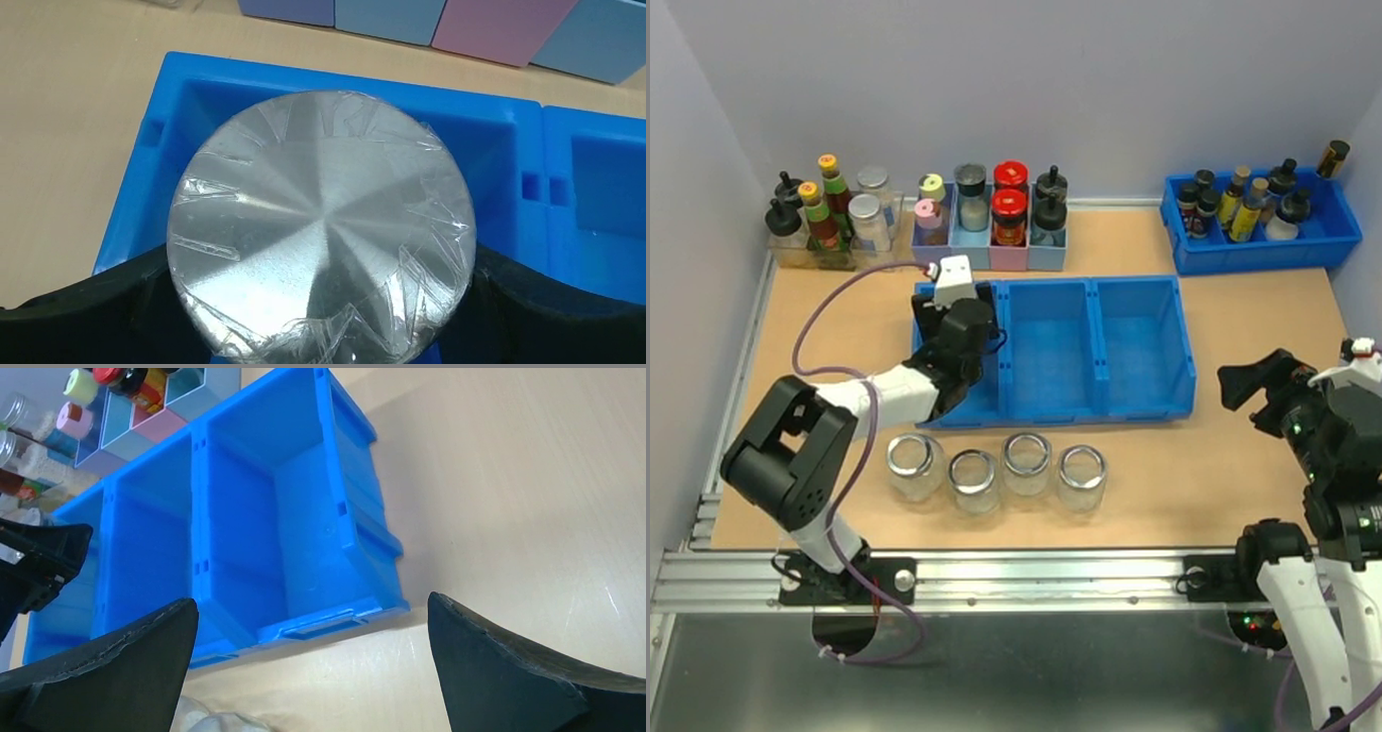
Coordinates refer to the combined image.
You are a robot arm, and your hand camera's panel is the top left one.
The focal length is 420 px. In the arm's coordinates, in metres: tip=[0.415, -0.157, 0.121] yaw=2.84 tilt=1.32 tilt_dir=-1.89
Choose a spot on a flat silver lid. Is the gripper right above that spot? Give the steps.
Flat silver lid: pixel (324, 245)
Spot straight below the gripper: (326, 221)
Error right in the image ≈ -0.002 m
Error up in the image ≈ -0.025 m
Image right, in the arm's axes = (cos(yaw), sin(yaw)) = (cos(2.84), sin(2.84)) = (-0.955, 0.297)
Image up, in the arm's axes = (-sin(yaw), cos(yaw)) = (-0.297, -0.955)
Move = error right × image right + error up × image up = -0.002 × (-0.955, 0.297) + (-0.025) × (-0.297, -0.955) = (0.009, 0.023) m
New position = tip + move = (0.415, -0.157) + (0.009, 0.023) = (0.424, -0.134) m
Distance to move = √(0.009² + 0.023²) = 0.025 m
Lined up (within 0.02 m)? 0.025 ≥ 0.02, so no
